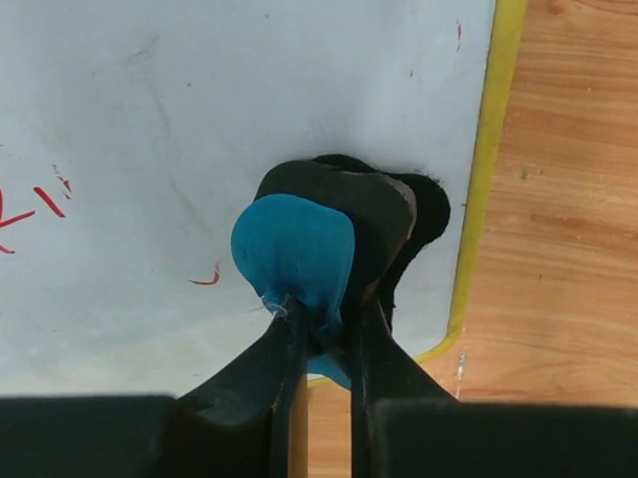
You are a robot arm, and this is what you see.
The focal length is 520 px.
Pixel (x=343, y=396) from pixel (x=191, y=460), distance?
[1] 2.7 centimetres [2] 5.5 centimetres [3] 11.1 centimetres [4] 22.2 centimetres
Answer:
4
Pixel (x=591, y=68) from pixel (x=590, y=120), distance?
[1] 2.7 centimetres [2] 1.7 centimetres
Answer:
1
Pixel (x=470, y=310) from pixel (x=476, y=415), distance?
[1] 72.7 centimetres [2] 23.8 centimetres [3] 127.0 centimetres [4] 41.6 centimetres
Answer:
2
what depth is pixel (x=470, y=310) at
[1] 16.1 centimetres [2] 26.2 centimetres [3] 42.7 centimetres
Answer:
2
